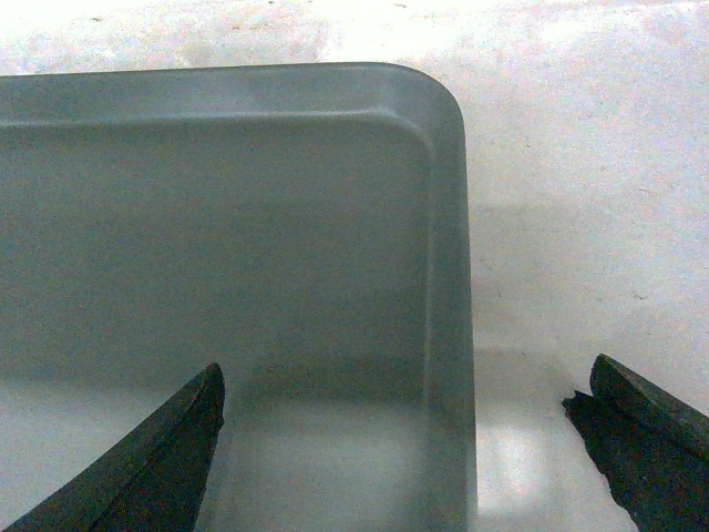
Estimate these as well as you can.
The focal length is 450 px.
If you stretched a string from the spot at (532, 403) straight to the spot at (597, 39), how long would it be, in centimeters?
14.8
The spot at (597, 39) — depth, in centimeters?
17.0
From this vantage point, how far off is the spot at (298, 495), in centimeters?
9.4
